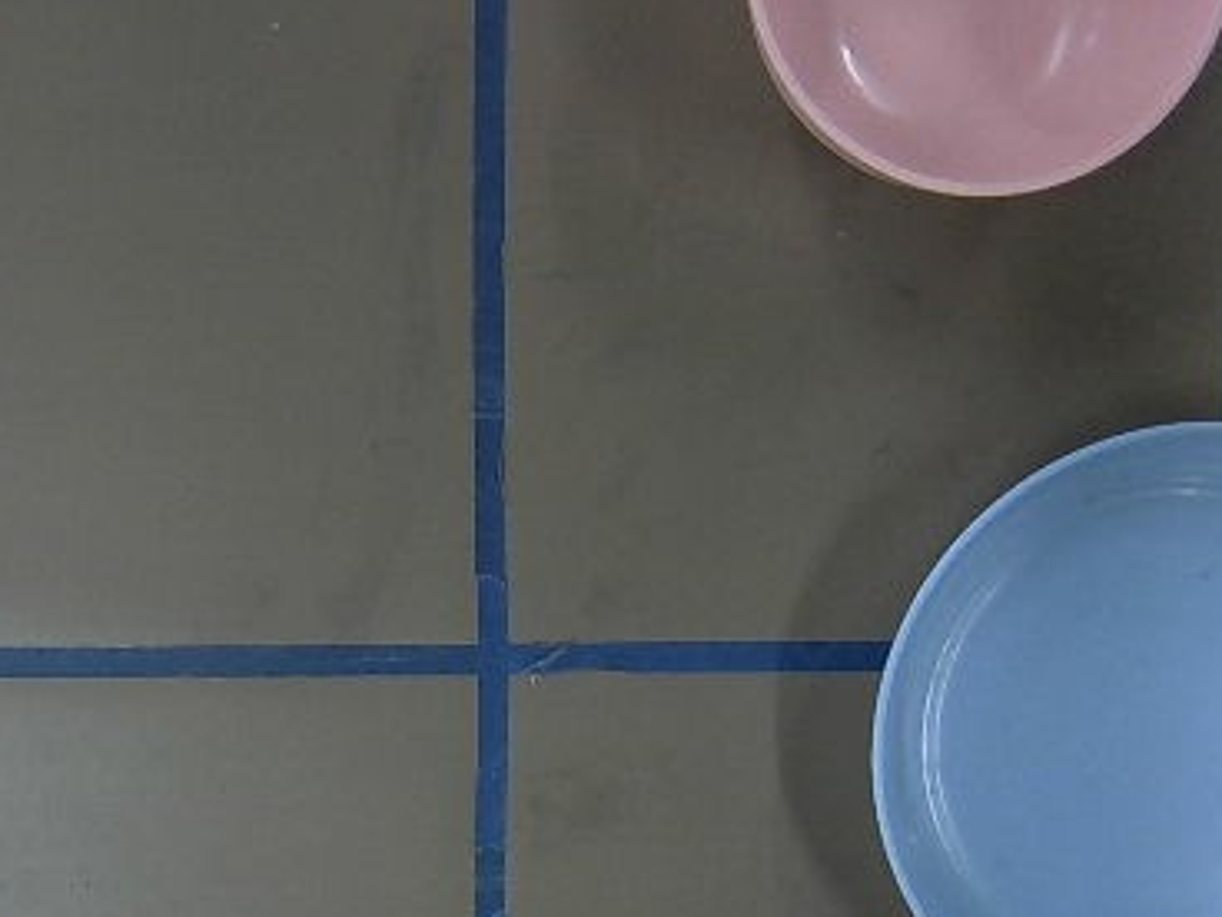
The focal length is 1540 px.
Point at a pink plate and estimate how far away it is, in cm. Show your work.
Location: (974, 41)
Endpoints: (762, 43), (1213, 43)
Size in pixels = 1213 - 762 = 451 px
True size ≈ 12.5 cm
Depth = focal length * true size / size in pixels = 1540 * 12.5 / 451 = 42.7 cm
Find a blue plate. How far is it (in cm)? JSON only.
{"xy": [1187, 722], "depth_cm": 49.6}
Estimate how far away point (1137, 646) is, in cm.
49.3
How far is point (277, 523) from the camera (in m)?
0.49
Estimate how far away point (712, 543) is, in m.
0.49
